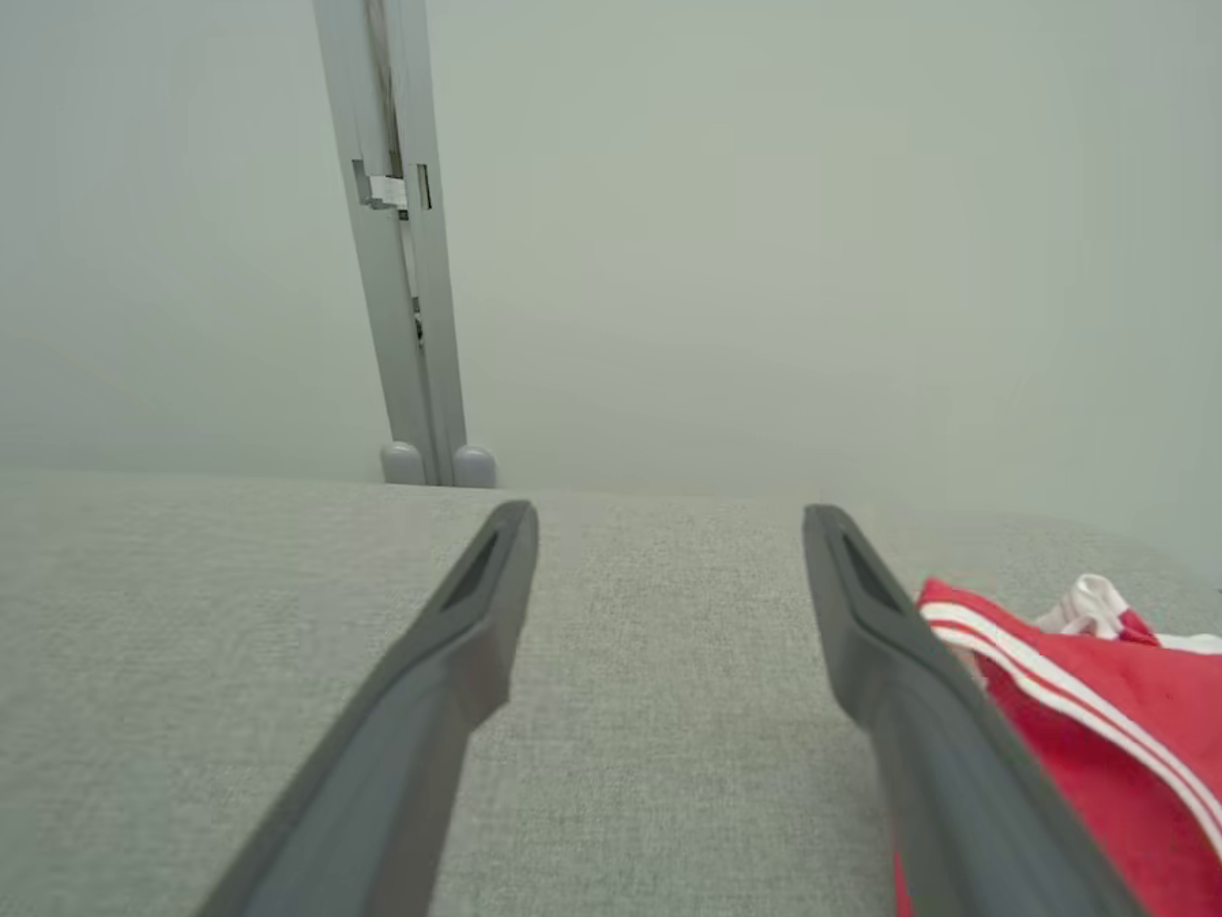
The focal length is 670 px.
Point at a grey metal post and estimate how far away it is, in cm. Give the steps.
Pixel: (395, 239)
Opposite edges: (353, 239), (444, 226)
Size in pixels = √((444 − 353)² + (239 − 226)²) = 92 px
Actual size ≈ 8.2 cm
Depth = focal length × actual size ÷ size in pixels = 670 × 8.2 ÷ 92 = 59.7 cm
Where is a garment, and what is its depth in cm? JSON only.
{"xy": [1192, 785], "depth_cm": 16.2}
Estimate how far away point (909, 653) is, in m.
0.077
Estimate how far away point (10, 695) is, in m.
0.242
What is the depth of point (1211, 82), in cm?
53.2
